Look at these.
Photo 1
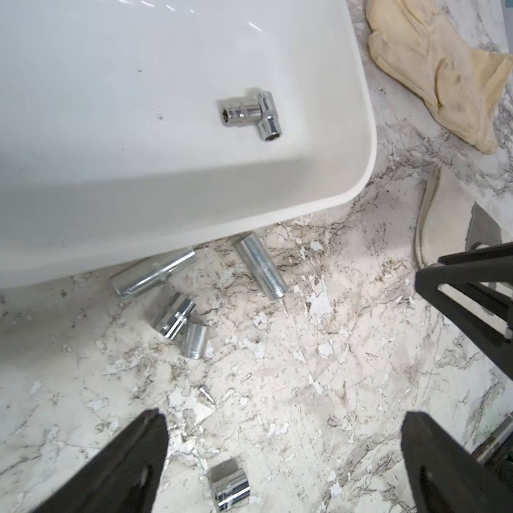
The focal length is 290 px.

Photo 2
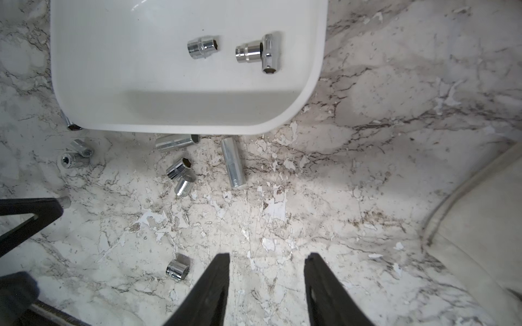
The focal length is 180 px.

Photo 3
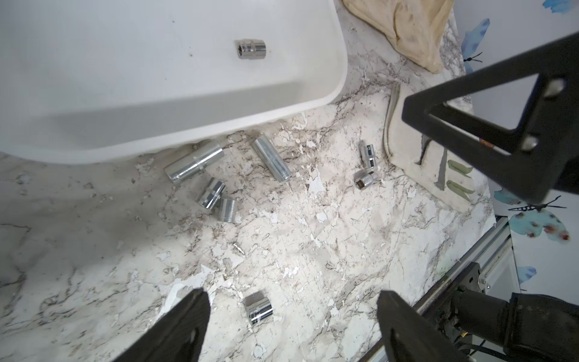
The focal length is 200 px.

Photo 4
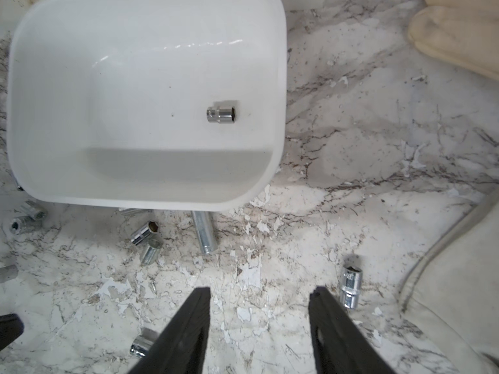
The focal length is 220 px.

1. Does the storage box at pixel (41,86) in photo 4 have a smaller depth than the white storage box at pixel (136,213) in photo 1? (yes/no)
No.
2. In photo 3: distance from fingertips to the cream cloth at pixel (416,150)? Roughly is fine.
34 centimetres.
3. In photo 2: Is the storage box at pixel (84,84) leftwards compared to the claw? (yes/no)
Yes.
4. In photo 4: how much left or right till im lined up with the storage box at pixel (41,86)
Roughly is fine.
Left by 21 centimetres.
